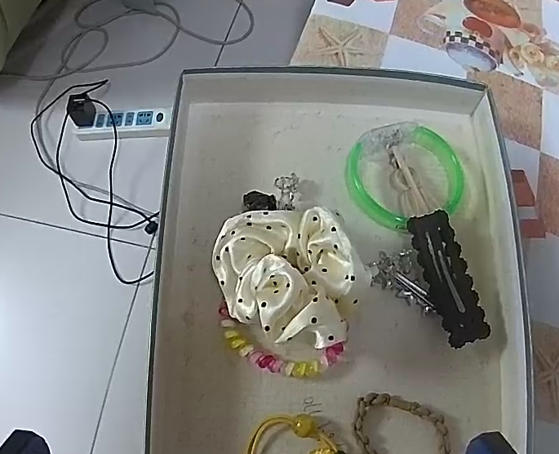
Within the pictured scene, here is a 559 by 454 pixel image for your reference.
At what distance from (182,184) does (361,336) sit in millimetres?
150

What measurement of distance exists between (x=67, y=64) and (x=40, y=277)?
0.53 meters

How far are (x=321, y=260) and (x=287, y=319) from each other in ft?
0.13

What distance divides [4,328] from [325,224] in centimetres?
83.9

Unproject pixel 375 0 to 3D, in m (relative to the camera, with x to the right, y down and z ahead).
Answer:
(0.082, -0.195, 0.394)

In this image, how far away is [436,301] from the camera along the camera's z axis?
0.28 m

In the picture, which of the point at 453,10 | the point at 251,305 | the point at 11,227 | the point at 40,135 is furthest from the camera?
the point at 40,135

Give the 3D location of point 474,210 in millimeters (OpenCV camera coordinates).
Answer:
(131, -14, 322)

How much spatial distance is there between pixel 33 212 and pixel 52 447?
18.48 inches

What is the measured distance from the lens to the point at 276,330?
23.6 centimetres

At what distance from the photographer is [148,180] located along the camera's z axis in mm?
968

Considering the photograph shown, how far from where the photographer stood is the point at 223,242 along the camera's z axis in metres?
0.28

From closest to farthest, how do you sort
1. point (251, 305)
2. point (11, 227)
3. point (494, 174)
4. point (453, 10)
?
point (251, 305) < point (494, 174) < point (453, 10) < point (11, 227)

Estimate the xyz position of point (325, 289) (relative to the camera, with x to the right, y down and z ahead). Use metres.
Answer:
(0.023, 0.032, 0.256)

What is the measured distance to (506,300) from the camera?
28.8cm

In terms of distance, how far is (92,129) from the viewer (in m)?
0.98

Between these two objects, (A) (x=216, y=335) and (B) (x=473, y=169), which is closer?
(A) (x=216, y=335)

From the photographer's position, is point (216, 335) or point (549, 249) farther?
point (549, 249)

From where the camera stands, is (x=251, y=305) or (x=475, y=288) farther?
(x=475, y=288)

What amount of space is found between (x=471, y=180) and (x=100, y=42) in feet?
3.41

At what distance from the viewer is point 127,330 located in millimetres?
861

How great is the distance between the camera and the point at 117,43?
1100mm

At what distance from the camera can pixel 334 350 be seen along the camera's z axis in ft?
0.92
